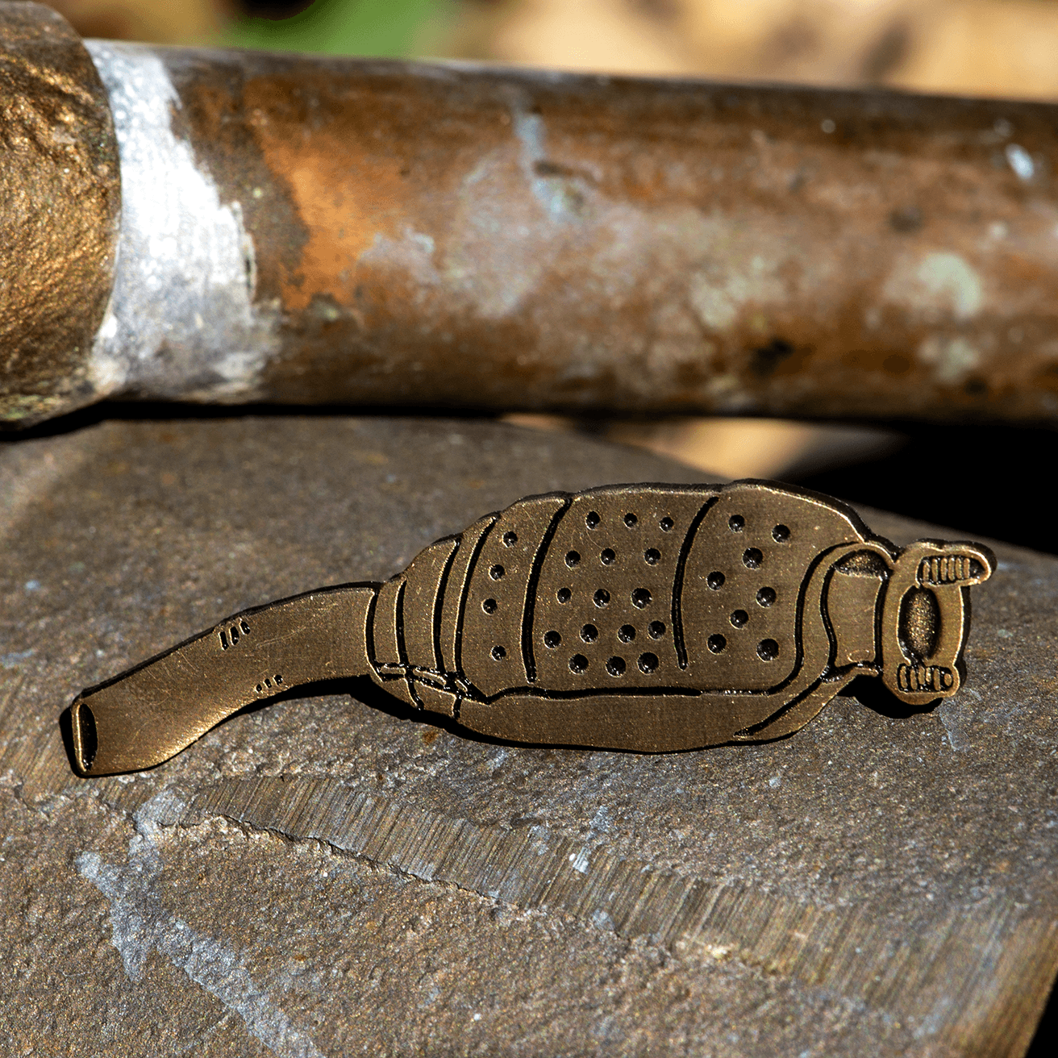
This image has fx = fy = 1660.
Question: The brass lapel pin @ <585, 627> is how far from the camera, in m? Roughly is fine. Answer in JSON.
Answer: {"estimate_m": 0.09}

